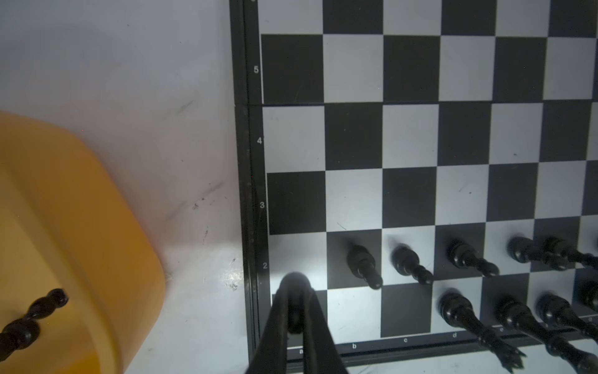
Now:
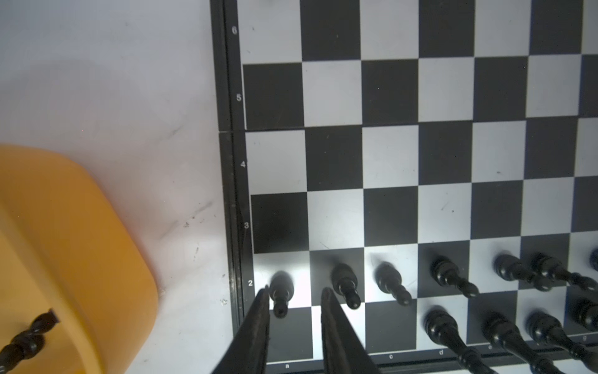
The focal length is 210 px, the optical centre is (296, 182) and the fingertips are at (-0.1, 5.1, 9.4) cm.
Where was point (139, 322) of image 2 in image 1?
[147, 307]
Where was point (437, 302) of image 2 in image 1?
[452, 284]
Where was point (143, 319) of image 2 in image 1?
[151, 304]
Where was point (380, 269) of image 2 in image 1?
[397, 251]
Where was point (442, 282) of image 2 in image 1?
[459, 264]
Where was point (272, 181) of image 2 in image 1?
[290, 159]
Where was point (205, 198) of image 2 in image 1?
[215, 178]
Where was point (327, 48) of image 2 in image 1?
[349, 21]
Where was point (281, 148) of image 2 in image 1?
[300, 124]
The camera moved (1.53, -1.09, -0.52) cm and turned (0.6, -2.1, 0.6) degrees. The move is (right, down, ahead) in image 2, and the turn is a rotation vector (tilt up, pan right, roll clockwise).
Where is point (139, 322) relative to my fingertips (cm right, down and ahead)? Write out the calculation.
Same point in image 1: (147, 307)
Lens distortion: small
Without the rotation = (147, 307) rotated by (-0.6, 2.1, -0.6) degrees = (159, 308)
Disparity in x = 159 − 139 = 20 px
Pixels from centre = 159 − 296 = -137 px
Depth = (focal length × move right − pixels from centre × move ahead) ÷ disparity = (210 × 1.53 − (-137) × (-0.52)) ÷ 20 = (321.3 − 71.24) ÷ 20 = 250.06 ÷ 20 = 12.5 cm
Right of the camera ≈ -9.4 cm
Down from the camera ≈ 7.8 cm
From the fingertips = (right, down, depth) − fingertips = (-9.4, 7.8, 12.5) − (-0.1, 5.1, 9.4) = (-9.3, 2.7, 3.1) cm
Is that point where the fingertips would close? no
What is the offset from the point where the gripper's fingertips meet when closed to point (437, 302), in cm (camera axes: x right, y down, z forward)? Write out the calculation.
Same point in image 1: (452, 284)
Lens distortion: small
Without the rotation = (452, 284) rotated by (-0.6, 2.1, -0.6) degrees = (466, 288)
Disparity in x = 466 − 437 = 29 px
Pixels from centre = 466 − 296 = 170 px
Depth = (focal length × move right − pixels from centre × move ahead) ÷ disparity = (210 × 1.53 − 170 × (-0.52)) ÷ 29 = (321.3 − (-88.4)) ÷ 29 = 409.7 ÷ 29 = 14.1 cm
Right of the camera ≈ 9.5 cm
Down from the camera ≈ 7.5 cm
From the fingertips = (right, down, depth) − fingertips = (9.5, 7.5, 14.1) − (-0.1, 5.1, 9.4) = (9.6, 2.4, 4.7) cm
Is that point where the fingertips would close? no
